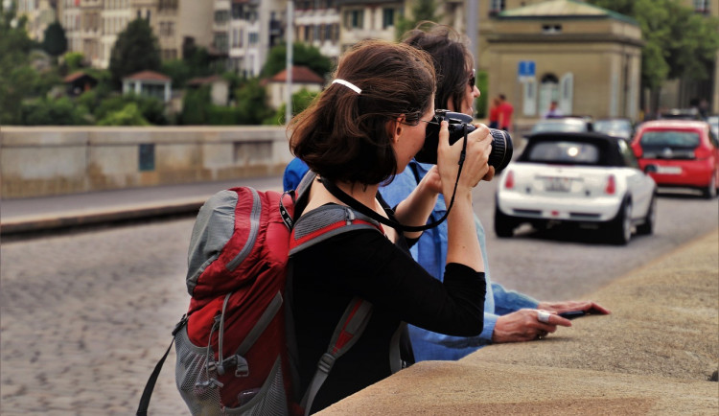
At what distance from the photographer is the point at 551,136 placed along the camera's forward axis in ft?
51.4

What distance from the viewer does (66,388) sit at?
21.2ft

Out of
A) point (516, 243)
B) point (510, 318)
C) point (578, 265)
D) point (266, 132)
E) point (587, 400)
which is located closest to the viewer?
point (587, 400)

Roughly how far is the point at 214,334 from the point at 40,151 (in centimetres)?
1602

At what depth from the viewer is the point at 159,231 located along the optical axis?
15898mm

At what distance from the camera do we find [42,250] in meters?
13.4

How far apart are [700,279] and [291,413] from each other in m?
4.01

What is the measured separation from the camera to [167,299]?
32.0 ft

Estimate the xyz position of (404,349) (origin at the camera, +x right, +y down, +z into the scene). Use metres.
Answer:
(0.11, 0.36, 3.05)

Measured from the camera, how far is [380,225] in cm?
273

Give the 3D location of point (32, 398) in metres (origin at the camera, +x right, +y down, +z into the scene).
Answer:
(-1.70, 0.99, 6.22)

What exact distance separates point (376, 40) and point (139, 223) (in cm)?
1438

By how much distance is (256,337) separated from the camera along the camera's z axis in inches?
103

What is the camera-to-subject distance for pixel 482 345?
12.5 ft

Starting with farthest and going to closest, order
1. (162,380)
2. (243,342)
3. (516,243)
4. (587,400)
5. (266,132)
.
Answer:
(266,132), (516,243), (162,380), (587,400), (243,342)

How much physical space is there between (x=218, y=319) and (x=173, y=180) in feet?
62.7

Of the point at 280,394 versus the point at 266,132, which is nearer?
the point at 280,394

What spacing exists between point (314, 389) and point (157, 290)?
25.4 ft

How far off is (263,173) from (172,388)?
57.7 feet

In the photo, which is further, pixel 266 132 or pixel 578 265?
pixel 266 132

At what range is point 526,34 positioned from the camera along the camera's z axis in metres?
70.2

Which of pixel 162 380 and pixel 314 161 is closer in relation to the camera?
pixel 314 161

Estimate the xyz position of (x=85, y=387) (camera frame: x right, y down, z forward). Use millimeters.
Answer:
(-1484, 975, 6480)
